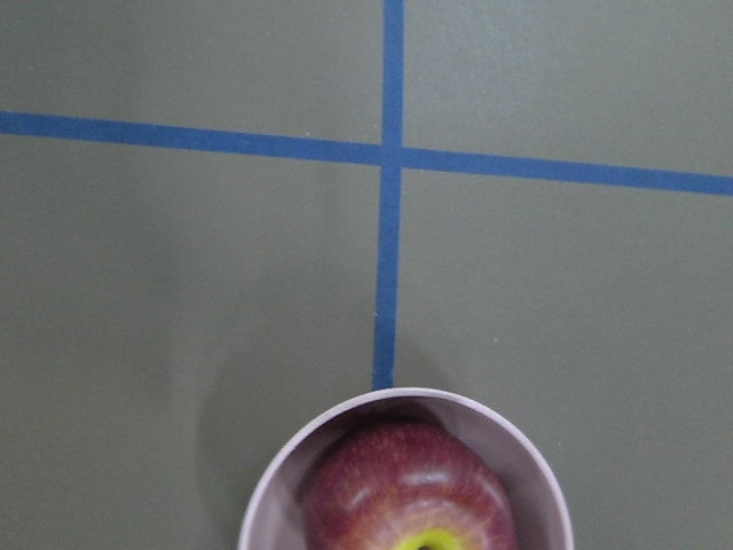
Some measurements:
The z-distance from the camera to point column 93, row 512 is 22.5 cm.
The depth of point column 83, row 78 is 24.0 cm.
Taking depth into account, point column 93, row 512 and point column 470, row 328 are 18.3 cm apart.
The 3D distance between point column 693, row 198 and point column 598, row 146 comes to 5.7 cm.
The distance from the camera to point column 674, row 315 is 26.4 cm.
